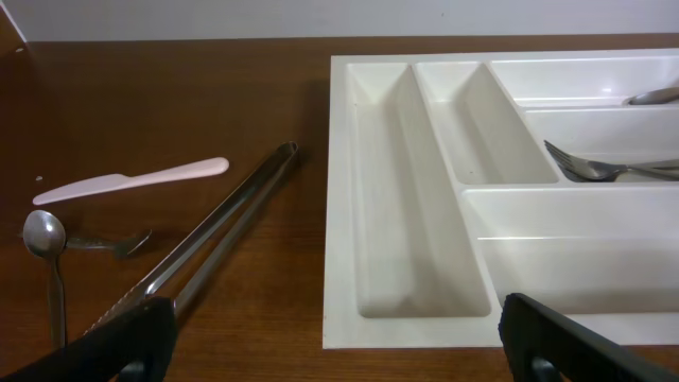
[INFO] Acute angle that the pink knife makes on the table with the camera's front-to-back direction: 79 degrees
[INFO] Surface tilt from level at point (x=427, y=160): 78 degrees
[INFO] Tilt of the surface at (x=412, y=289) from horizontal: 1 degree
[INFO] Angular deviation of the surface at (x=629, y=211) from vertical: 7 degrees
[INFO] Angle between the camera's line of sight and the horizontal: 46 degrees
